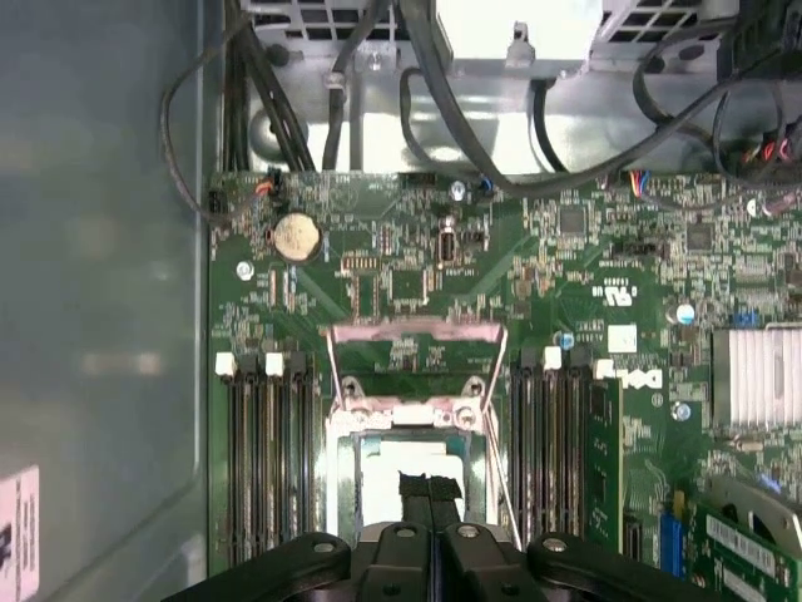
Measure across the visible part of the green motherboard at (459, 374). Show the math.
Physical size ≈ 22.3 cm
Edges: (211, 373), (714, 377)
Size in pixels = sqrt((714 - 211)^2 + (377 - 373)^2) = 503 px
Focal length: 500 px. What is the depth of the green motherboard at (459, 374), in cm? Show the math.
Depth = focal length * physical size / size in pixels = 500 * 22.3 / 503 = 22.2 cm
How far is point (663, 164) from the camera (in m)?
0.238
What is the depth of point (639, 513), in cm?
22.4
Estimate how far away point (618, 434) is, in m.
0.192
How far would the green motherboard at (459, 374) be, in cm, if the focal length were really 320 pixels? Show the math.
Depth = focal length * physical size / size in pixels = 320 * 22.3 / 503 = 14.2 cm
